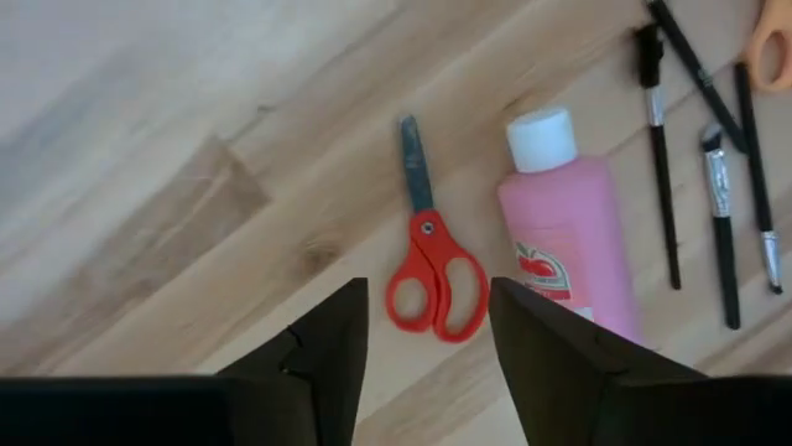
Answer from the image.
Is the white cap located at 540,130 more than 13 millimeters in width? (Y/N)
Y
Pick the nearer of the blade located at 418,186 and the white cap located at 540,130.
the white cap
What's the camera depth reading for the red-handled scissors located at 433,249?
210 millimeters
